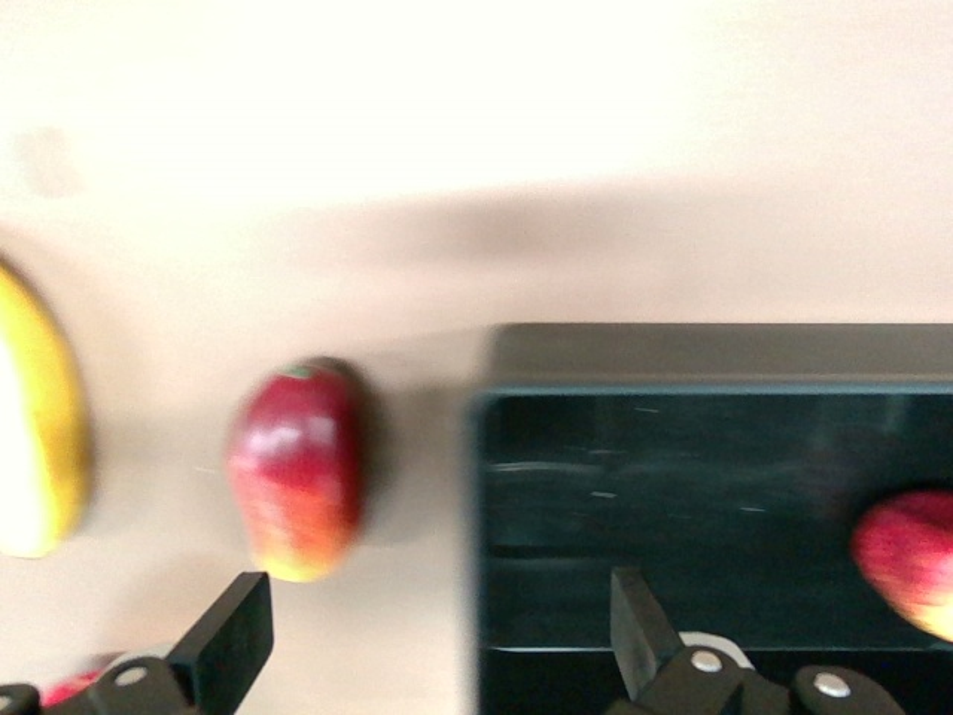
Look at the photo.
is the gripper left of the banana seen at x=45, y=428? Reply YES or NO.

NO

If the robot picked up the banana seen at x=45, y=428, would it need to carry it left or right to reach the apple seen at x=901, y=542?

right

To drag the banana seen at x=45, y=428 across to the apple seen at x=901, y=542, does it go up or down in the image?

down

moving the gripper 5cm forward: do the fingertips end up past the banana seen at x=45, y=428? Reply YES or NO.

NO

